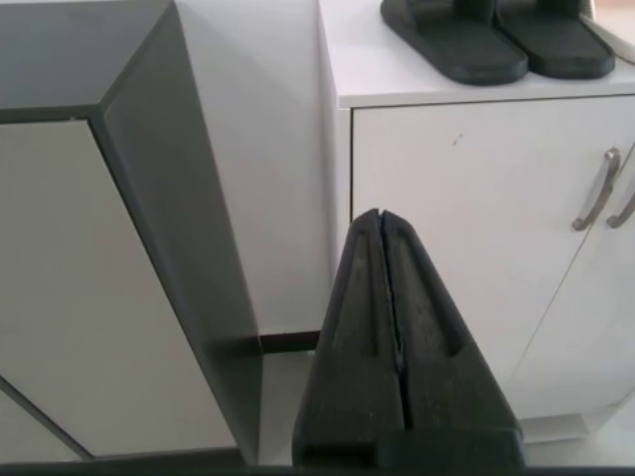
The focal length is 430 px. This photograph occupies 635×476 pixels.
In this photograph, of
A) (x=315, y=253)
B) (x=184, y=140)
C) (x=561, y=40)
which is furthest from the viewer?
(x=315, y=253)

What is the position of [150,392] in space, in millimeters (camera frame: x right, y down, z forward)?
(-200, 185, 528)

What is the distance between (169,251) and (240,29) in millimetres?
257

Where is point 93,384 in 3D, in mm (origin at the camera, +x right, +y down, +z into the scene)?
(-257, 169, 511)

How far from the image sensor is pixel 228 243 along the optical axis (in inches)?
25.49

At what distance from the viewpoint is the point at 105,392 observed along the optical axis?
523 mm

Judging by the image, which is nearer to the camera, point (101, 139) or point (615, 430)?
point (101, 139)

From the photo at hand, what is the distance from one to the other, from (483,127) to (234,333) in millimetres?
490

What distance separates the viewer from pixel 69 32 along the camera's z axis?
1.272 feet

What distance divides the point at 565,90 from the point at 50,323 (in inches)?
18.99

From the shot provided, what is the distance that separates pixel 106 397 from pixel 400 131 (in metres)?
0.475

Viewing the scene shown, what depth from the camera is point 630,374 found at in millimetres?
573

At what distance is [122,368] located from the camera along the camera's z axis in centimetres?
49.0

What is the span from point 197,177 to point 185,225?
0.254ft

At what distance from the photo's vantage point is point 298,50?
1.629ft

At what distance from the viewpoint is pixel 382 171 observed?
12.17 inches

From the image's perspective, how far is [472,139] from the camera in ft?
0.958

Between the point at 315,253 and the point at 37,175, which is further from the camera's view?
the point at 315,253

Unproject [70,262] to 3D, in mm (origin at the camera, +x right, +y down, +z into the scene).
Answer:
(-207, 21, 376)

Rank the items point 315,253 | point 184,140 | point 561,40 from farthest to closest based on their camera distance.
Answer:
point 315,253 → point 184,140 → point 561,40

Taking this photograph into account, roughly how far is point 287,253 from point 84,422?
36.0 centimetres

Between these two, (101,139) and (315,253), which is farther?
(315,253)

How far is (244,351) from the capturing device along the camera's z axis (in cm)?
71.1
